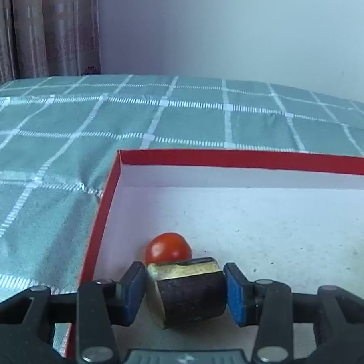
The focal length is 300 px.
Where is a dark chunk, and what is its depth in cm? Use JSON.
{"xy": [190, 299], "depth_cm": 12.8}
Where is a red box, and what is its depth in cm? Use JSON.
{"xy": [98, 231], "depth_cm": 17.8}
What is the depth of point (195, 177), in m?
0.255
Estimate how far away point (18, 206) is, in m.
0.229
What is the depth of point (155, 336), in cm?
15.1
